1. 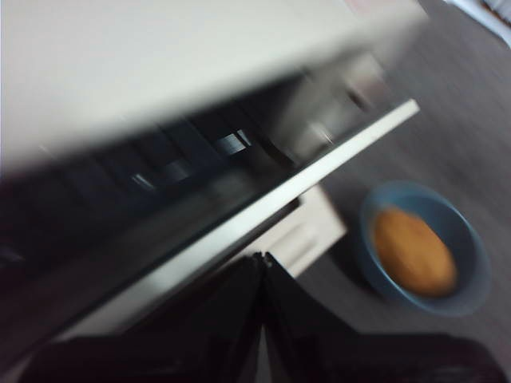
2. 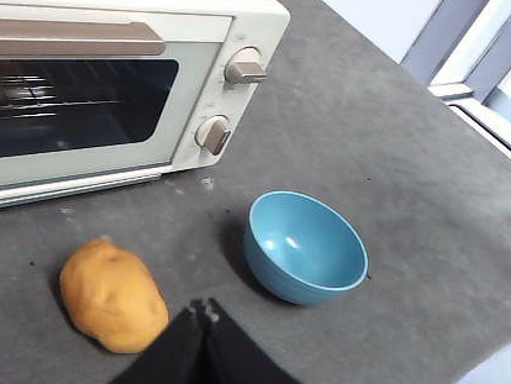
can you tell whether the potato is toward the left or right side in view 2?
Left
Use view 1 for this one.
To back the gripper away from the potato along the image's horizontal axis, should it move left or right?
Left
